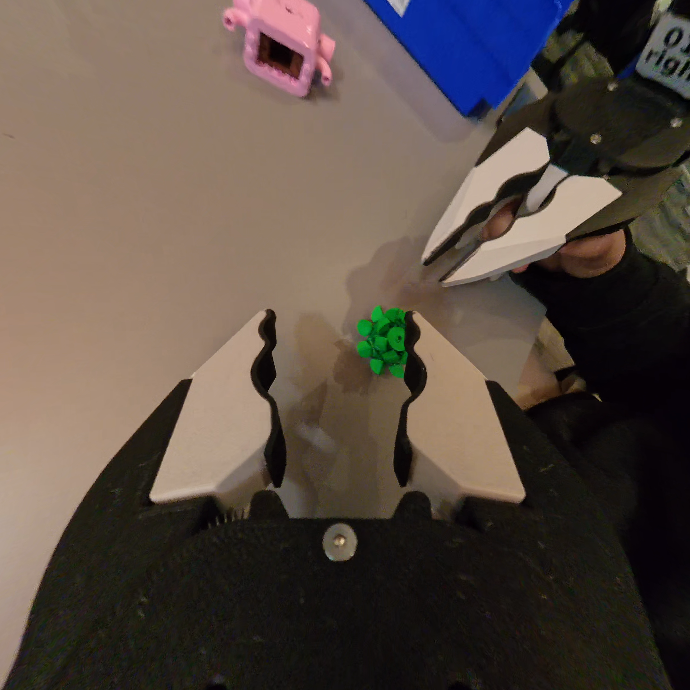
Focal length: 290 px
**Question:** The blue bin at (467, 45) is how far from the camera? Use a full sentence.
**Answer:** The blue bin at (467, 45) appears at a camera distance of 27.5cm.

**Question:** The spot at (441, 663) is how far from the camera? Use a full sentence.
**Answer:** The spot at (441, 663) appears at a camera distance of 3.8cm.

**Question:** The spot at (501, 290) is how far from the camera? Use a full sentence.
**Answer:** The spot at (501, 290) appears at a camera distance of 28.8cm.

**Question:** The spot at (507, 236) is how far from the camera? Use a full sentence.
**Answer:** The spot at (507, 236) appears at a camera distance of 15.4cm.

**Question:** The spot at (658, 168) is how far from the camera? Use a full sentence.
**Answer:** The spot at (658, 168) appears at a camera distance of 15.2cm.

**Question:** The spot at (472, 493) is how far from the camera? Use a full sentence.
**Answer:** The spot at (472, 493) appears at a camera distance of 6.2cm.

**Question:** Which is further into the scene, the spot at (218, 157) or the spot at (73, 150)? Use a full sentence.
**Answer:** As for the spot at (218, 157) and the spot at (73, 150), the farther away is the spot at (218, 157).

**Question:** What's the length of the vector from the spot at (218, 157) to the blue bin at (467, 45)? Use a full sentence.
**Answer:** The actual distance between the spot at (218, 157) and the blue bin at (467, 45) is close to 26.8cm.

